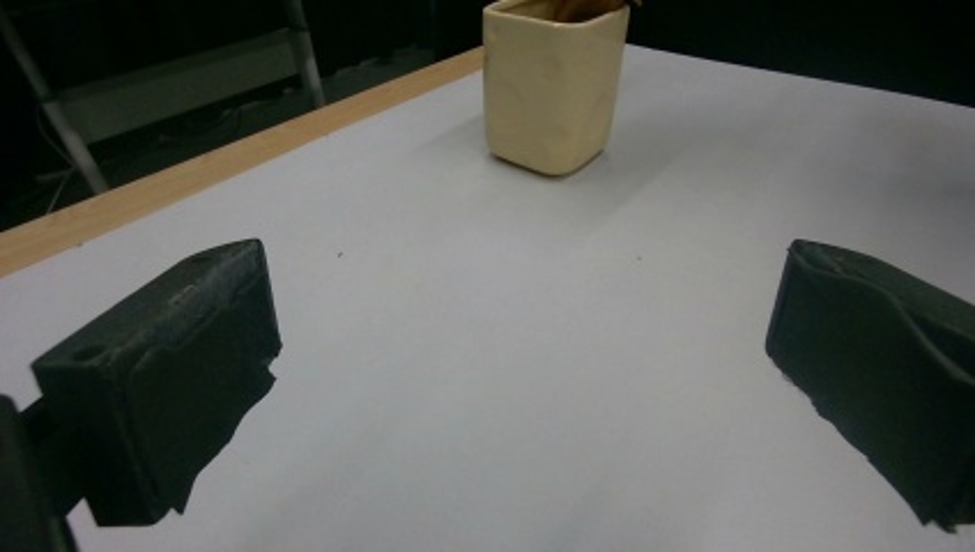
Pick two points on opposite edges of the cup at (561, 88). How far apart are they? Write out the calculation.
Actual size ≈ 9.7 cm
Endpoints: (484, 88), (617, 88)
Size in the image = 617 - 484 = 133 px
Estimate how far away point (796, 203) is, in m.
0.353
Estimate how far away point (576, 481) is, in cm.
20.1
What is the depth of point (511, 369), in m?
0.244
